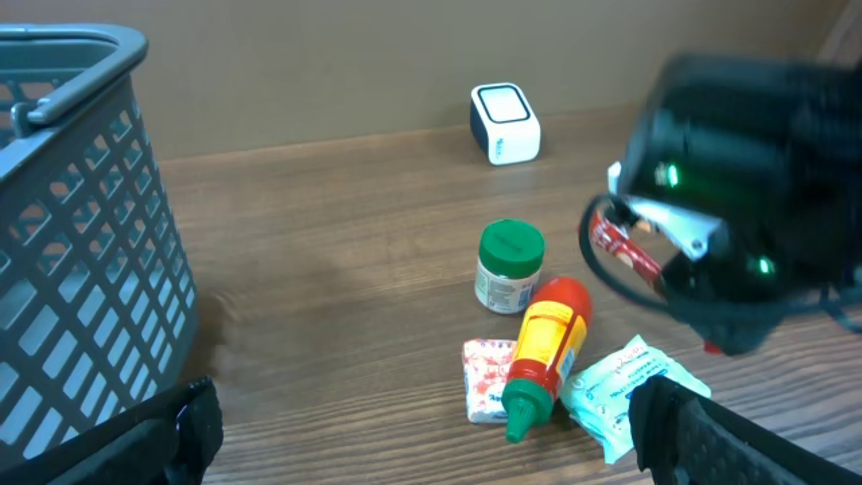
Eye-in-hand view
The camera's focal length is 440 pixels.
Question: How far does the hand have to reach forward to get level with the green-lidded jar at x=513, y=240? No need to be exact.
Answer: 33 cm

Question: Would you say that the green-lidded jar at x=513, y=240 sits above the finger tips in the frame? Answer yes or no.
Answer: yes

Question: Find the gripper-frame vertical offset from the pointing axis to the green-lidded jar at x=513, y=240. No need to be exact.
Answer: down by 12 cm

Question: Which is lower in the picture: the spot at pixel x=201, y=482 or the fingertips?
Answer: the spot at pixel x=201, y=482

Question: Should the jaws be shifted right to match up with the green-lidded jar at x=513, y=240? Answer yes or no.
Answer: yes

